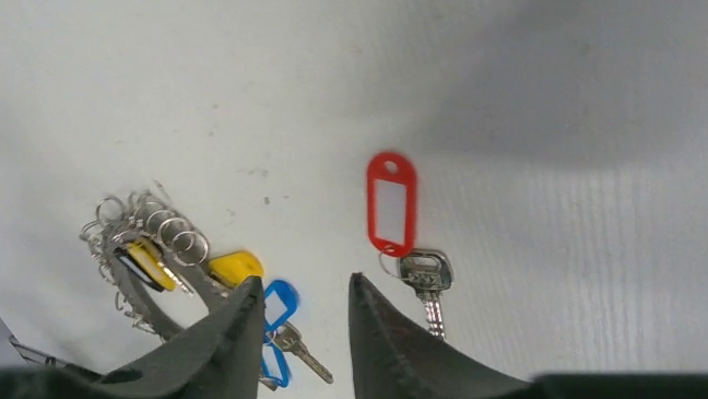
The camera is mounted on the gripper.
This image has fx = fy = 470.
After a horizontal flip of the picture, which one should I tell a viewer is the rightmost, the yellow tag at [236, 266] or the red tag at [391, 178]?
the yellow tag
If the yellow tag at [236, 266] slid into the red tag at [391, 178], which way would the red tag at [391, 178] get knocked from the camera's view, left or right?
right
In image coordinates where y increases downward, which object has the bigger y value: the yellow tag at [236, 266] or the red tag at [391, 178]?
the yellow tag
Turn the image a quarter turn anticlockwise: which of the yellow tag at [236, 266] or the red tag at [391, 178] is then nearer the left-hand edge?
the red tag
